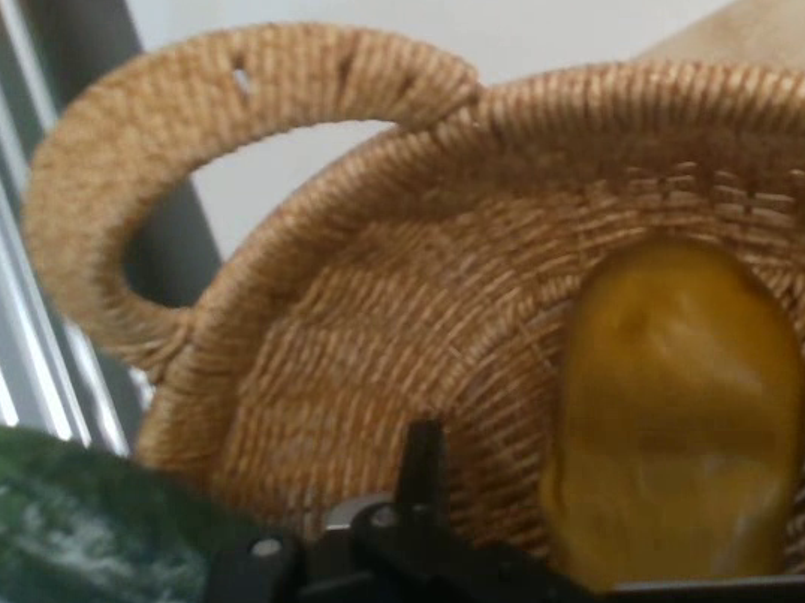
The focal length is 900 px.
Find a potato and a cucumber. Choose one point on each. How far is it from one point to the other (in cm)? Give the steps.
Potato: pixel (675, 409), depth ≈ 19.6 cm
Cucumber: pixel (86, 548), depth ≈ 18.9 cm
Offset across the image ≈ 12.7 cm
Depth offset = 19.6 − 18.9 = 0.7 cm
Distance = √(offset across the image² + depth offset²) = √(12.7² + 0.7²) = 12.7 cm
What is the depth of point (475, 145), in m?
0.187
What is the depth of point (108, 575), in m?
0.188
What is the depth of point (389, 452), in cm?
27.1
